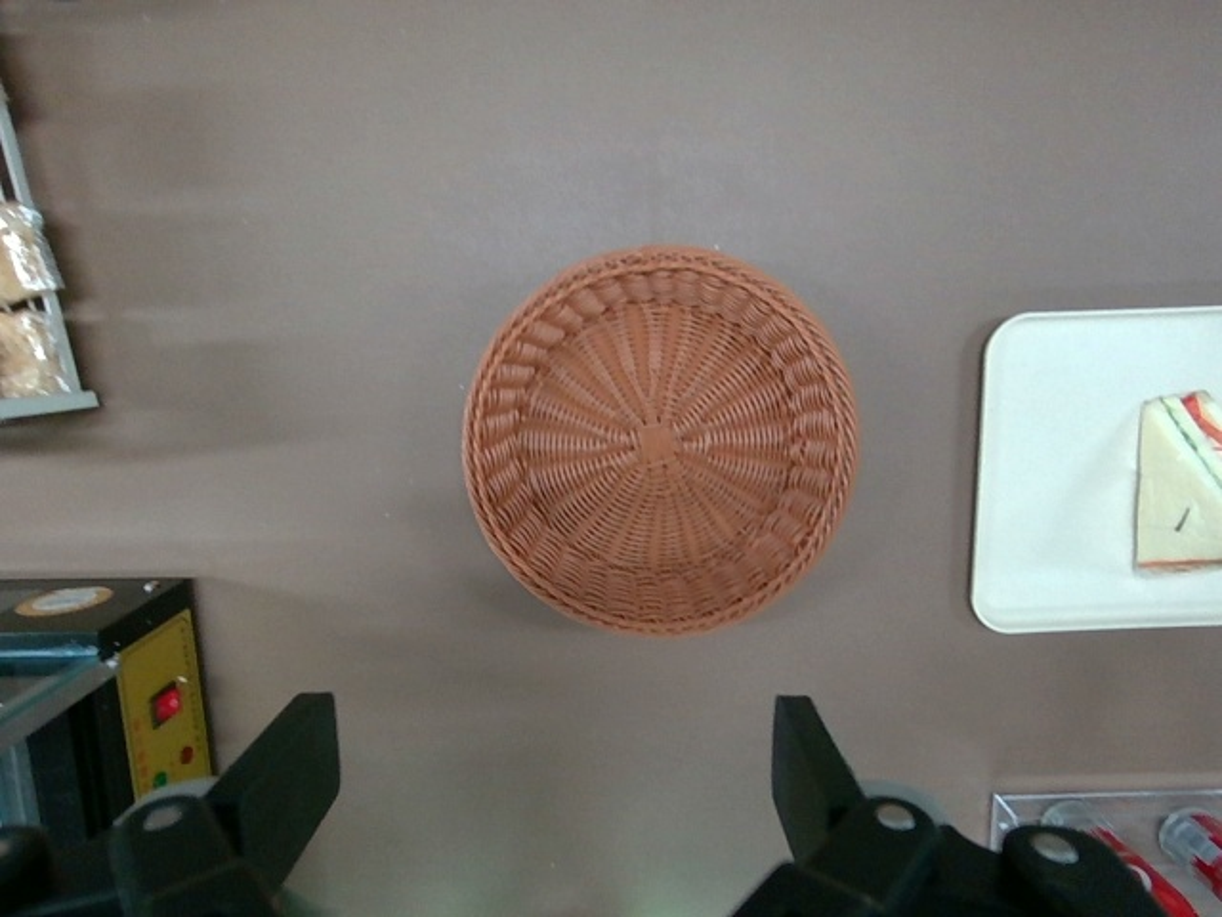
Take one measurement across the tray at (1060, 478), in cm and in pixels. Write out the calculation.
Physical span ≈ 26.6 cm
Opposite edges: (1096, 312), (1096, 629)
Apparent span = 629 - 312 = 317 px
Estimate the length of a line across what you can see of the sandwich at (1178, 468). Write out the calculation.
Physical span ≈ 14.6 cm
Opposite edges: (1178, 394), (1178, 568)
Apparent span = 568 - 394 = 174 px
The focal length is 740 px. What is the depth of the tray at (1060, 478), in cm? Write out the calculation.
Distance from the camera = focal length * physical span / apparent span = 740 * 26.6 / 317 = 62.1 cm
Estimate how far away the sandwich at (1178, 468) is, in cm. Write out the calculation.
Distance from the camera = focal length * physical span / apparent span = 740 * 14.6 / 174 = 62.1 cm
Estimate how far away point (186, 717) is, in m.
0.607
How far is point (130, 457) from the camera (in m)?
0.607
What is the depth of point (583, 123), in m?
0.559
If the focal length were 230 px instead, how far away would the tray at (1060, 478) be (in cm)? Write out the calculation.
Distance from the camera = focal length * physical span / apparent span = 230 * 26.6 / 317 = 19.3 cm
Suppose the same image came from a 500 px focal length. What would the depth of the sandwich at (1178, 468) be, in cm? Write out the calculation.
Distance from the camera = focal length * physical span / apparent span = 500 * 14.6 / 174 = 42.0 cm
